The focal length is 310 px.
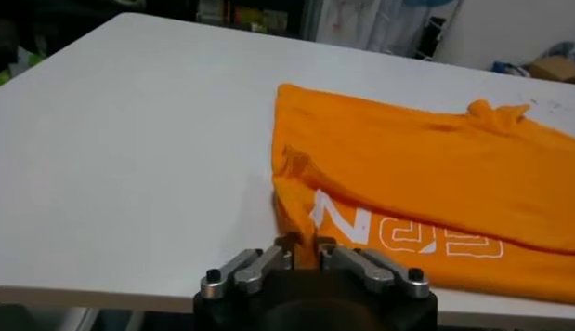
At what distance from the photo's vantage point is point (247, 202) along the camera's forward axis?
0.28 meters

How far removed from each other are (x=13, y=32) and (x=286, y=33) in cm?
142.4

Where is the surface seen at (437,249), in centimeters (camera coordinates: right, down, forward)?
(13.6, 7.6, 27.3)

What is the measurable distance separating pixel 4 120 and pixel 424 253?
436mm

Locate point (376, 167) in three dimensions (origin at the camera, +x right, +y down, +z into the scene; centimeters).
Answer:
(10.3, 0.3, 35.0)

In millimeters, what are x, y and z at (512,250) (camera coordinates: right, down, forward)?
(212, 80, 283)

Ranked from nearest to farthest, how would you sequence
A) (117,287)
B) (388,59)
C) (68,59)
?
(117,287)
(68,59)
(388,59)

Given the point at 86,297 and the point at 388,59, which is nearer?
the point at 86,297

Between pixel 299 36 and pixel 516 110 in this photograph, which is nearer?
pixel 516 110

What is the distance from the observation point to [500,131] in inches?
18.14

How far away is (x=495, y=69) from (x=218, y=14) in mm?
1902

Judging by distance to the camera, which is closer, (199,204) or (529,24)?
(199,204)

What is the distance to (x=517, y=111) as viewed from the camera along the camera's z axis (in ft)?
1.67

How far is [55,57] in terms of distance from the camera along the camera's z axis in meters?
0.44

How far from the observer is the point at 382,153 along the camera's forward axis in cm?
37.5

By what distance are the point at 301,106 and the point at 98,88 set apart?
266 millimetres

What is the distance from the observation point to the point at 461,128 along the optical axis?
1.471ft

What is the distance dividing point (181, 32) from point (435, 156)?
0.51 m

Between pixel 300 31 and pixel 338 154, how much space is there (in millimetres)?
1632

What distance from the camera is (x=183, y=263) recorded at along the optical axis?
22.5cm

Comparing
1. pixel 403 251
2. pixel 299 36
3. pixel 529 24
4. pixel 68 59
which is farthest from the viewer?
pixel 529 24

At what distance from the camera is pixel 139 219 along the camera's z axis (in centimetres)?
24.9

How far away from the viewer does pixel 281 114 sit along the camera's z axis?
40.6 centimetres
